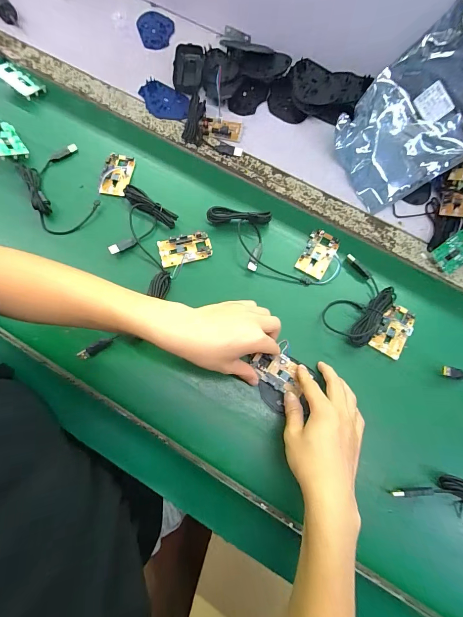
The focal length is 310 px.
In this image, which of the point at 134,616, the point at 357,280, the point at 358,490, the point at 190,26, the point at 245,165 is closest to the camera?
the point at 134,616

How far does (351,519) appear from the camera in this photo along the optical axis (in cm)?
29.4

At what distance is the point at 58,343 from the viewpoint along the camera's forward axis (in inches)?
16.92

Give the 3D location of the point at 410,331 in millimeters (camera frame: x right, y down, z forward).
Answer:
(256, 34, 437)

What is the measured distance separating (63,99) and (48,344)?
46.6 cm

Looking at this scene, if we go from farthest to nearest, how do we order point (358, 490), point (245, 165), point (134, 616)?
point (245, 165)
point (358, 490)
point (134, 616)

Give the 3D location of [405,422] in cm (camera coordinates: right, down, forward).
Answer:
(23.7, 15.6, 41.7)

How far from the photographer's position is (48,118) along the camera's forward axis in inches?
21.88

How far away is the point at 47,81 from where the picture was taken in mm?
581

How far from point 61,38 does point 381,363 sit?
917 millimetres

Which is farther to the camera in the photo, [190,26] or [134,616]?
[190,26]

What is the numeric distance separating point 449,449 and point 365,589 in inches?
7.87

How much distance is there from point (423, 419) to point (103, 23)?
0.958 meters

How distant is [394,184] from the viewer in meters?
0.515

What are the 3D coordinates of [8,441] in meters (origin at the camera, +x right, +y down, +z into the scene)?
(-0.197, 0.117, 0.269)

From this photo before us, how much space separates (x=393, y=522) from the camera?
384mm

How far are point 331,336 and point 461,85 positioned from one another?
1.460 feet

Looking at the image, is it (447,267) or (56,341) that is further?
(447,267)

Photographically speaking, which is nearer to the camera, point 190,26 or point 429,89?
point 429,89

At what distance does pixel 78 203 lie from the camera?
1.622ft

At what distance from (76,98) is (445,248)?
697 millimetres

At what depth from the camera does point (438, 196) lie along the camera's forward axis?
0.527 metres

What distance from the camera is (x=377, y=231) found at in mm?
503
